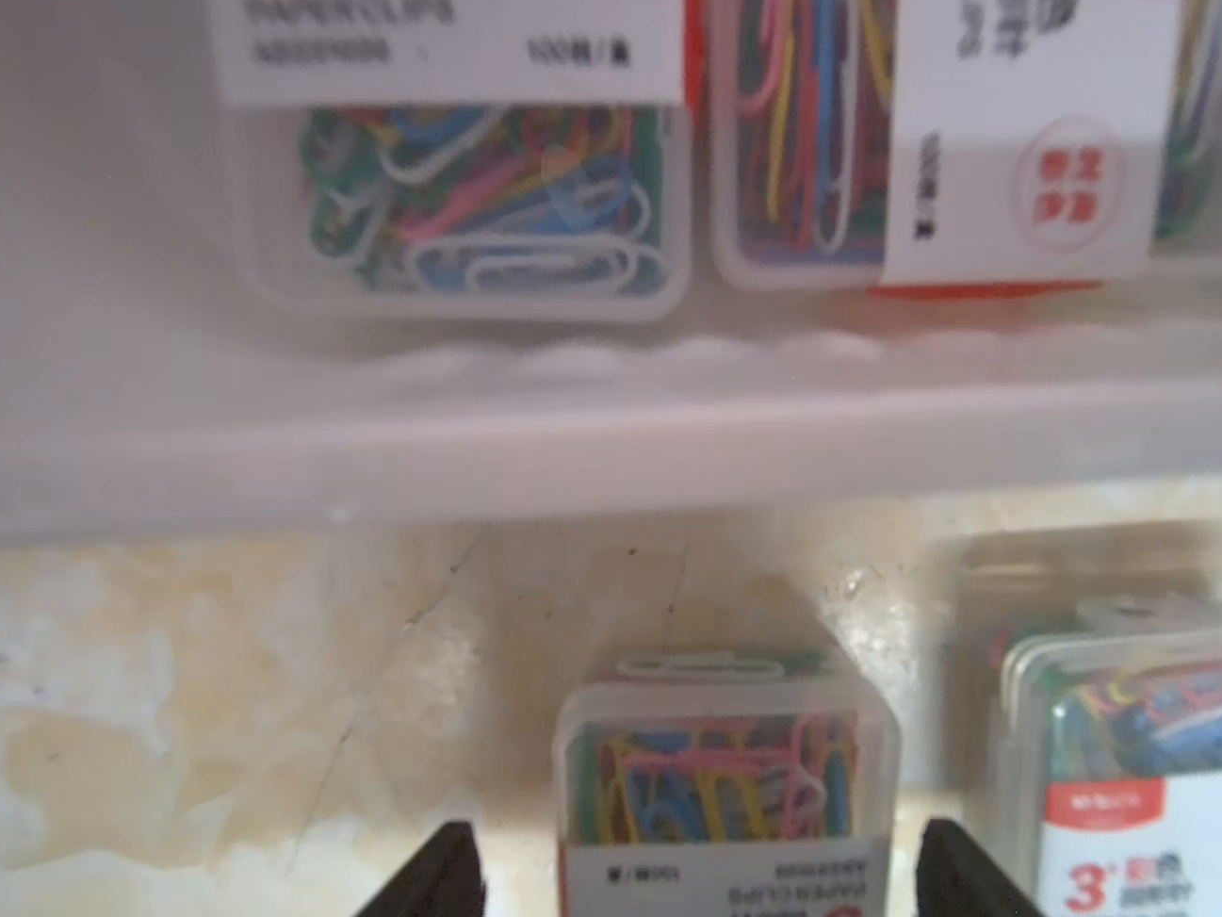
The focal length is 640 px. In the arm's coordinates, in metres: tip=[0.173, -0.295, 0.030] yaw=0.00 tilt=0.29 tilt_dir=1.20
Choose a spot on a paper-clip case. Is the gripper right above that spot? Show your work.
Paper-clip case: at (729, 770)
Spot straight below the gripper: (695, 855)
Offset right in the picture ≈ 0.006 m
Offset up in the picture ≈ 0.011 m
Picture right, in the arm's axes = (cos(yaw), sin(yaw)) = (cos(0.00), sin(0.00)) = (1.000, 0.000)
Picture up, in the arm's axes = (-sin(yaw), cos(yaw)) = (0.000, 1.000)
Move = offset right * picture right + offset up * picture up = 0.006 * (1.000, 0.000) + 0.011 * (0.000, 1.000) = (0.006, 0.011) m
Target = tip + move = (0.173, -0.295) + (0.006, 0.011) = (0.179, -0.284) m
Length of the move = sqrt(0.006^2 + 0.011^2) = 0.013 m
Lined up (within 0.02 m)? 0.013 < 0.02, so yes
